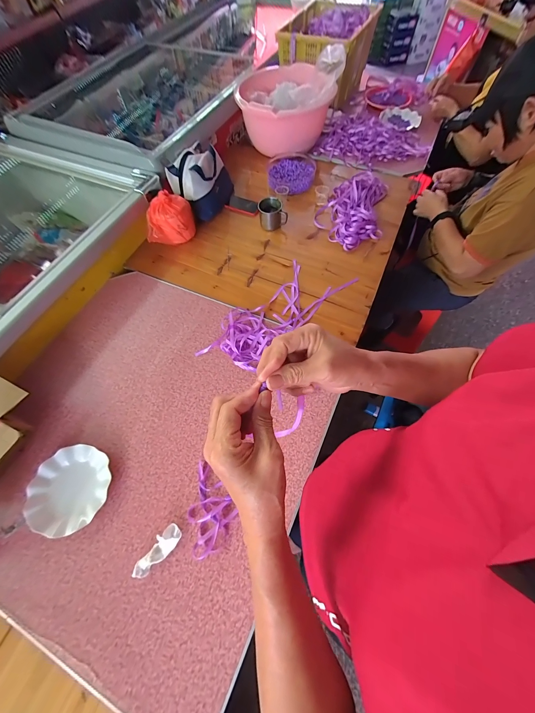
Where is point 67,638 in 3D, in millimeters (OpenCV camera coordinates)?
(-377, 532, 490)

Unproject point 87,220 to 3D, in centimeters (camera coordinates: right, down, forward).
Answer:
(-81.0, -61.2, 117.3)

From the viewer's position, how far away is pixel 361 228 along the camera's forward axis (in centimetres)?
87.1

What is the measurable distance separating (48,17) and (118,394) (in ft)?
8.152

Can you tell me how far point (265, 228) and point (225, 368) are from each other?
54.7cm

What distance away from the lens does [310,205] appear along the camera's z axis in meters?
0.996

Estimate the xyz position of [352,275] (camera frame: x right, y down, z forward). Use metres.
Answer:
(0.272, -0.259, 0.829)

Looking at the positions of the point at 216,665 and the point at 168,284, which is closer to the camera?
the point at 216,665

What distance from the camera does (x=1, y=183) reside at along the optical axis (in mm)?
1092

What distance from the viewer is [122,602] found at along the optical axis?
51.5 centimetres

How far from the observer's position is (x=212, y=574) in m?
0.532

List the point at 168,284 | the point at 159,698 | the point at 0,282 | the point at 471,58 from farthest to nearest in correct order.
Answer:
the point at 471,58
the point at 0,282
the point at 168,284
the point at 159,698

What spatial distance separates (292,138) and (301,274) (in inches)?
23.76

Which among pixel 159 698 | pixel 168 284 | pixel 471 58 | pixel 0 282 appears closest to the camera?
pixel 159 698

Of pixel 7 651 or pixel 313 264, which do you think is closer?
pixel 7 651

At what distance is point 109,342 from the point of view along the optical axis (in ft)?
2.530

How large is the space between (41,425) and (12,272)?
2.814 ft

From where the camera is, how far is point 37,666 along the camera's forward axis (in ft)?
1.598

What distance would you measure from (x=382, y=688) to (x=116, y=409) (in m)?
0.708

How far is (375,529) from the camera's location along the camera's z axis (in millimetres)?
237

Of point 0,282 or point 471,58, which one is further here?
point 471,58

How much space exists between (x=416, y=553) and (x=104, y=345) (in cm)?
84.5

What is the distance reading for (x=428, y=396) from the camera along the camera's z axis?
13.82 inches
